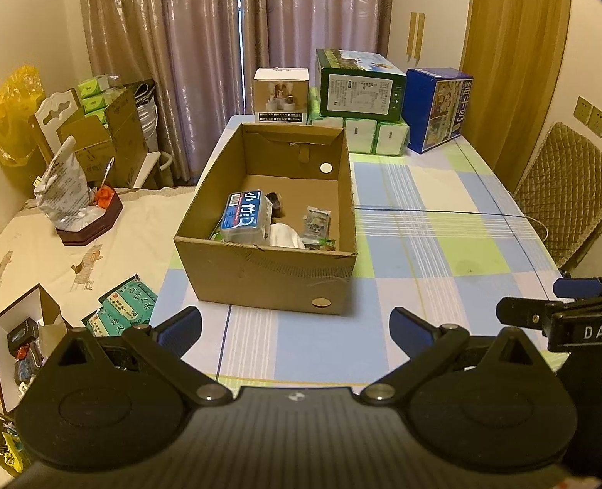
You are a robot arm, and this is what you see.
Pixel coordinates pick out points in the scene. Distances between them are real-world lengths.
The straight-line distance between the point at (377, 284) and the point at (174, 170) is 174 cm.
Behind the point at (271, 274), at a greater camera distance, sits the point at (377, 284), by 10 cm.
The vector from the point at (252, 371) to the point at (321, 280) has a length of 15 cm.
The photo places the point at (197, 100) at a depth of 154 cm.
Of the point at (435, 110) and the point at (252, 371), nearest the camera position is the point at (252, 371).
